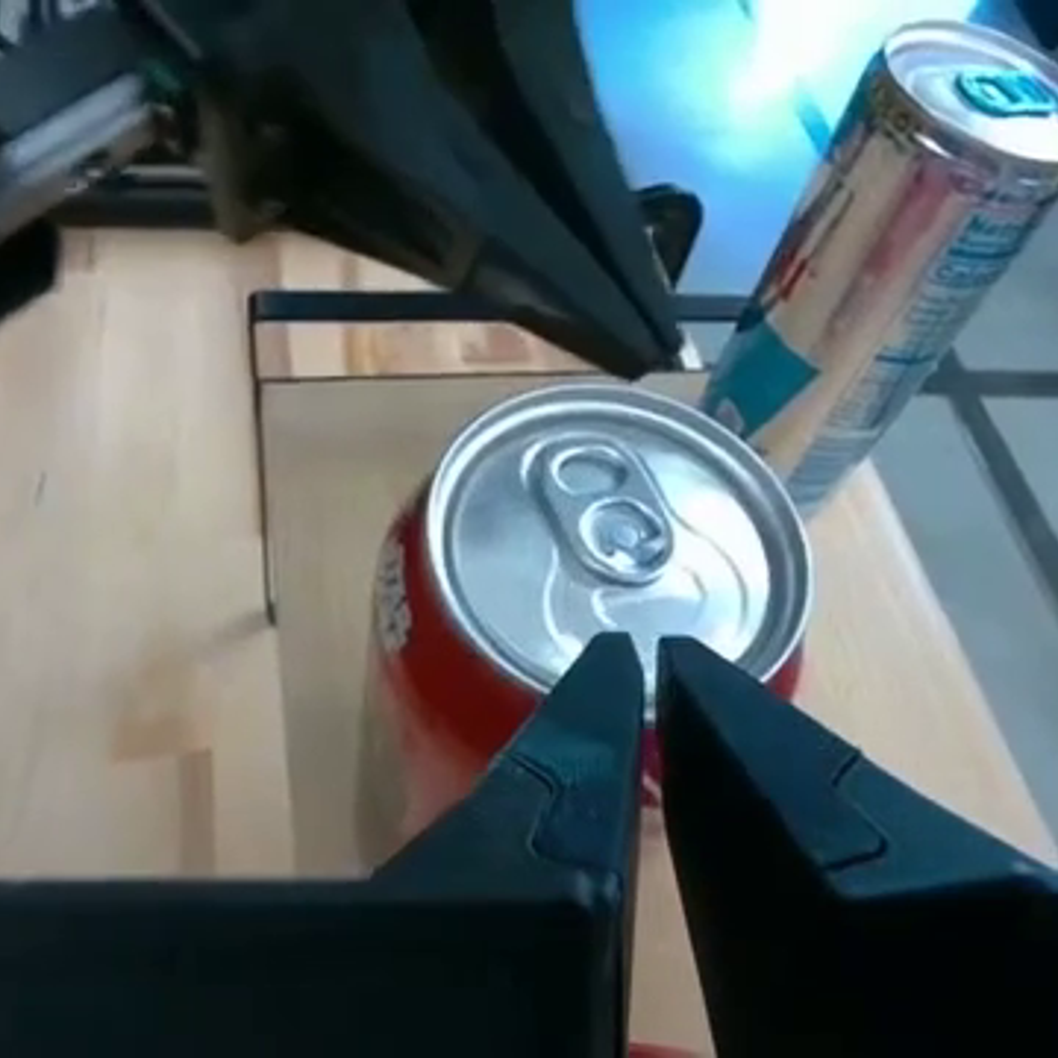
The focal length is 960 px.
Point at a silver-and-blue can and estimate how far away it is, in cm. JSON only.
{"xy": [971, 130], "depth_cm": 19.7}
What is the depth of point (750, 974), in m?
0.072
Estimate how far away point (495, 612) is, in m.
0.121
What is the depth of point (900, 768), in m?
0.260
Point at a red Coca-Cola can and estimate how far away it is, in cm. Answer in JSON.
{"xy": [598, 518], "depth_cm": 13.1}
